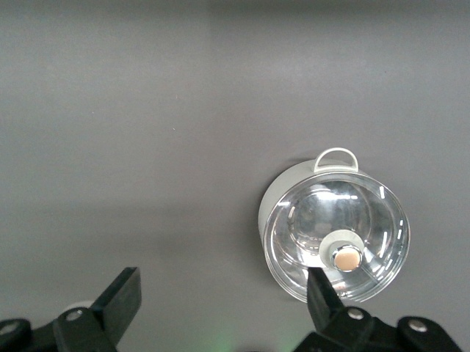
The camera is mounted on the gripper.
1. Width across the knob seen at (344, 257), please.
about 1.5 inches
2. Based on this photo, what's the distance between the knob seen at (344, 257) and the dark grey table seen at (147, 110)?
about 17.4 inches
3. Tell me how far into the scene the pale lidded pot seen at (333, 235) sits, measured from the camera.
about 17.1 inches
